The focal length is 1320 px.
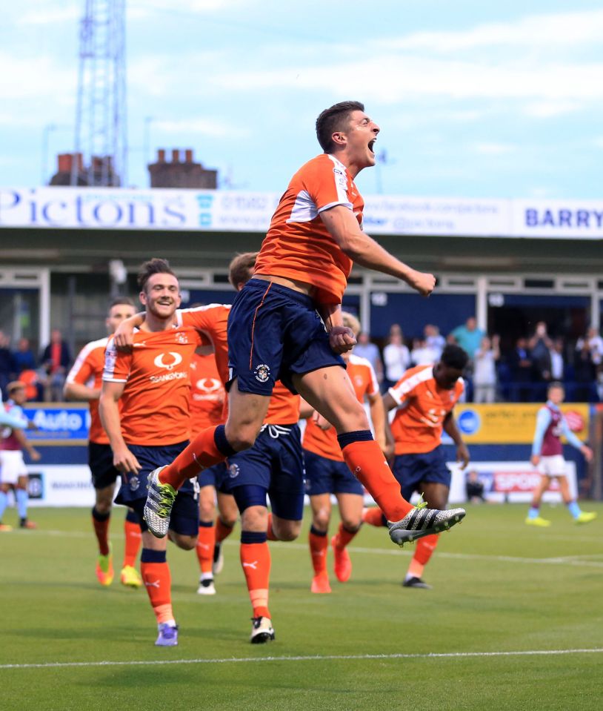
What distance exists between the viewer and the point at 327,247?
6.57 metres

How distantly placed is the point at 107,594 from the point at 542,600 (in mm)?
3693

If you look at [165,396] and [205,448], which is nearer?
[205,448]

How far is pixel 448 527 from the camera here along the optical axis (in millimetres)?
5984

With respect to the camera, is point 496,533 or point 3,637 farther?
point 496,533

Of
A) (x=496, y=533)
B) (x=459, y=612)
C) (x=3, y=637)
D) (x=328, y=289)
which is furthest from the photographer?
(x=496, y=533)

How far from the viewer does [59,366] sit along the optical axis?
26.2 metres

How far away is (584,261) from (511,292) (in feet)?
6.52

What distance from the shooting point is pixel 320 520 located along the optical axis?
38.3 ft

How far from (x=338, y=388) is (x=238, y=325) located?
606 mm

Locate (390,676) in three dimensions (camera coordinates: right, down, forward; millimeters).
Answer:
(471, 1693, 6949)

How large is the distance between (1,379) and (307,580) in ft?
44.8

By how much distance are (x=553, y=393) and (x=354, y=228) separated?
15.8 m

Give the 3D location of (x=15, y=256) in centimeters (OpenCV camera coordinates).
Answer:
(-669, -231, 3083)

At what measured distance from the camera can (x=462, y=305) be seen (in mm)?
33156

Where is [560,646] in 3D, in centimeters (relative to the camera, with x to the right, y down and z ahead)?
(157, 177, 801)

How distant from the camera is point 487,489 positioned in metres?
26.2

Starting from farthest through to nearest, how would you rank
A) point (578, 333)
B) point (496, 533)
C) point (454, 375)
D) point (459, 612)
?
point (578, 333) > point (496, 533) > point (454, 375) > point (459, 612)

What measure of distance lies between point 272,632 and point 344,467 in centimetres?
381

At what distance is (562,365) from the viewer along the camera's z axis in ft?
96.9

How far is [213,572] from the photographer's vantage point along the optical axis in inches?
487

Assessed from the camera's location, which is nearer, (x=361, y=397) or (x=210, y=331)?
(x=210, y=331)

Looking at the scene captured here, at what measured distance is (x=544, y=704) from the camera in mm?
6066
